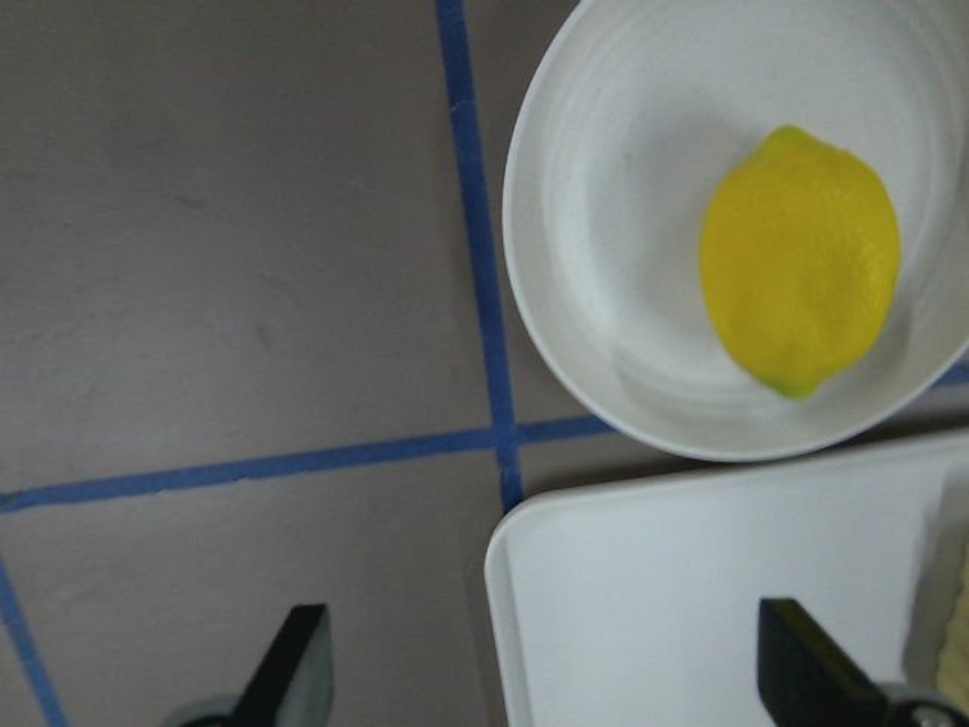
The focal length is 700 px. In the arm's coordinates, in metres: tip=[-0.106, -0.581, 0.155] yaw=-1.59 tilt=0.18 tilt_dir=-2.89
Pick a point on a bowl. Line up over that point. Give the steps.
Bowl: at (651, 97)
Spot straight below the gripper: (500, 407)
Gap right in the image ≈ 0.057 m
Gap up in the image ≈ 0.122 m
Image right, in the arm's axes = (cos(yaw), sin(yaw)) = (cos(-1.59), sin(-1.59)) = (-0.019, -1.000)
Image up, in the arm's axes = (-sin(yaw), cos(yaw)) = (1.000, -0.019)
Move = gap right · image right + gap up · image up = 0.057 · (-0.019, -1.000) + 0.122 · (1.000, -0.019) = (0.121, -0.059) m
New position = tip + move = (-0.106, -0.581) + (0.121, -0.059) = (0.015, -0.640) m
Distance to move = √(0.121² + (-0.059)²) = 0.135 m
Already lined up (within 0.02 m)? 0.135 ≥ 0.02, so no
